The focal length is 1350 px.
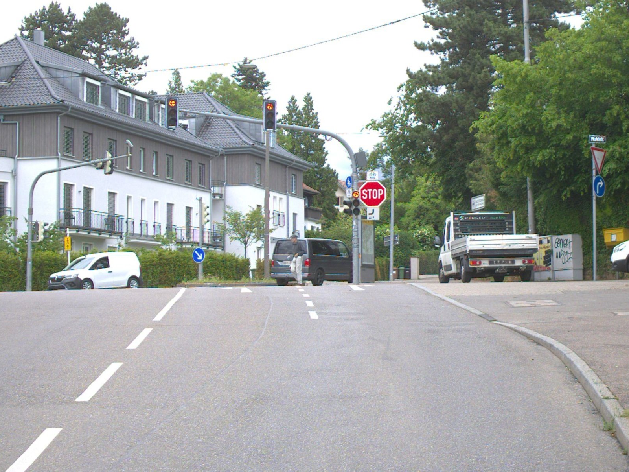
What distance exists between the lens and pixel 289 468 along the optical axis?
8.51 meters

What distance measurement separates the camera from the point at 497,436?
979cm

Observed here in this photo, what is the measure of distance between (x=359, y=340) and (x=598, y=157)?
73.6ft

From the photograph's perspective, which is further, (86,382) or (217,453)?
(86,382)

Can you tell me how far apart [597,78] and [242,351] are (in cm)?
2432

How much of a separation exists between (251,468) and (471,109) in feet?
149

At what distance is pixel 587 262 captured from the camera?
1621 inches

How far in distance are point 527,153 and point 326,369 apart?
27188 mm

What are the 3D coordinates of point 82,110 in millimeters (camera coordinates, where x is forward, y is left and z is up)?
(71077, 12219, 6570)

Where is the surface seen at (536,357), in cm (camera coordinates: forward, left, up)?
(1545, -255, -138)

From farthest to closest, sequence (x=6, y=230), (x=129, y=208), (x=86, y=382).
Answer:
(x=129, y=208)
(x=6, y=230)
(x=86, y=382)

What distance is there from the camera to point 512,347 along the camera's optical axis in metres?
16.5

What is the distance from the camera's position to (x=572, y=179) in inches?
1587

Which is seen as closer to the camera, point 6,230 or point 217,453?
point 217,453

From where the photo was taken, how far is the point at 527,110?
128 feet

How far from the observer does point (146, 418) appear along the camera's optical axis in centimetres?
1062

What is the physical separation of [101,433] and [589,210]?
33077 millimetres

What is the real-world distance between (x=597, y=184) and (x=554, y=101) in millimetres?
2721

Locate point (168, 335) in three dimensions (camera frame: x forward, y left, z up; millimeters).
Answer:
(18212, 1969, -1330)

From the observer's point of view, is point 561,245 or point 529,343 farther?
point 561,245

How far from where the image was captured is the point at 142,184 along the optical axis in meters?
78.9

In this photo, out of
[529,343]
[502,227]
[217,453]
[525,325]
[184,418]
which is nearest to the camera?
[217,453]

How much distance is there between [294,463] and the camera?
872cm
